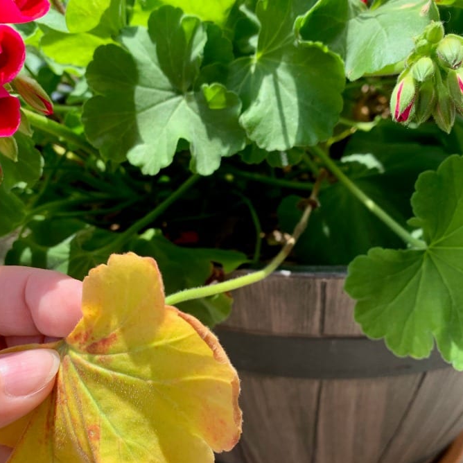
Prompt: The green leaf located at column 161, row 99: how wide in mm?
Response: 71

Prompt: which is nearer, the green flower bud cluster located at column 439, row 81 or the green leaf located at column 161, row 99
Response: green flower bud cluster

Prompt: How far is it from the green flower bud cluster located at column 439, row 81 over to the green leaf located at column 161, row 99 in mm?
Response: 129

